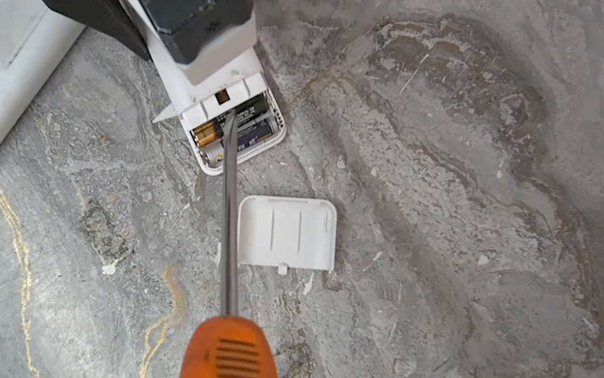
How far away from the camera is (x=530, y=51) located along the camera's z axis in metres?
0.291

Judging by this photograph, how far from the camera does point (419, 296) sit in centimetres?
26.4

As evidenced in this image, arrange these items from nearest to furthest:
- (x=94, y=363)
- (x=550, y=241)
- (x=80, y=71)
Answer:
(x=94, y=363)
(x=80, y=71)
(x=550, y=241)

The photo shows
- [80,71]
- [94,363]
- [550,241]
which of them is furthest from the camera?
[550,241]

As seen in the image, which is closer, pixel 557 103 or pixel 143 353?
pixel 143 353

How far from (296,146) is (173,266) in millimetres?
98

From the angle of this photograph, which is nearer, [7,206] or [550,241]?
[7,206]

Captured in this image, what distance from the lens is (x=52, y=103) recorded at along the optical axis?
0.823ft

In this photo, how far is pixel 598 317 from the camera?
27.6cm

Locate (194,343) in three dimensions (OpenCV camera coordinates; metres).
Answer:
(-0.024, 0.032, 0.093)

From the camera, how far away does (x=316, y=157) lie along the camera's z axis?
26.7 cm

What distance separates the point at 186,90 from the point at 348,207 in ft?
0.363

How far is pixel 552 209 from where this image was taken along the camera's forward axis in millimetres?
281

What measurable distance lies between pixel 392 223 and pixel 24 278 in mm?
218

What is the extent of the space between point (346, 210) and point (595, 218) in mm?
138

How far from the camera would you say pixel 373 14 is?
28.3cm

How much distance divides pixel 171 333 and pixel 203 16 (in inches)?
6.69

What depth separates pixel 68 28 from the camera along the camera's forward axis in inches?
9.57

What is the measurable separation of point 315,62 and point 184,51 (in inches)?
5.46

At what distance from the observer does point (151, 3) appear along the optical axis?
0.139 metres

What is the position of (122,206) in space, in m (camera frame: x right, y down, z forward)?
(-0.107, 0.010, 0.248)

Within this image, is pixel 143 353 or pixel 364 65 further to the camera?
pixel 364 65

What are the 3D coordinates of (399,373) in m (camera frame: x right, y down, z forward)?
(0.054, 0.100, 0.257)
